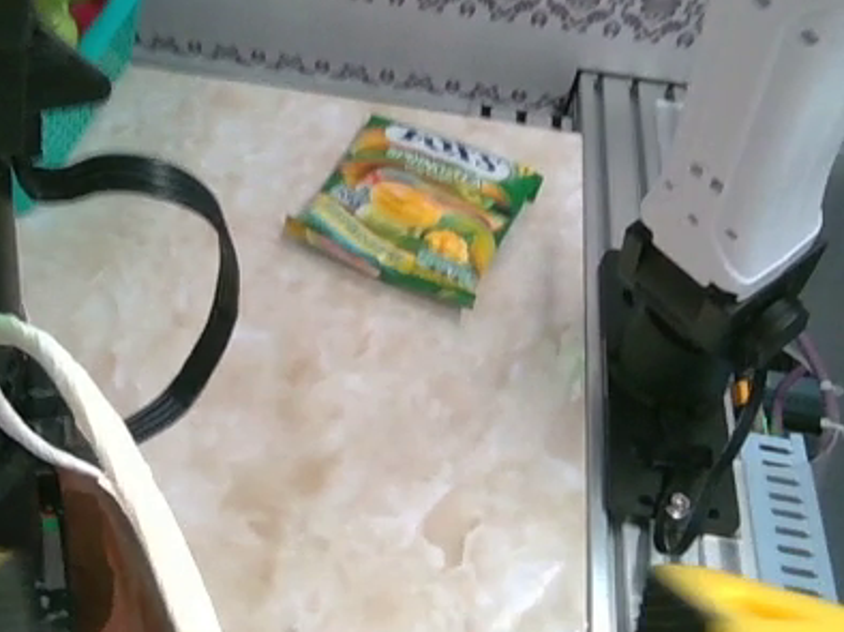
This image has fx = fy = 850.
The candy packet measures 126 mm across.
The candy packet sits 566 mm from the camera.
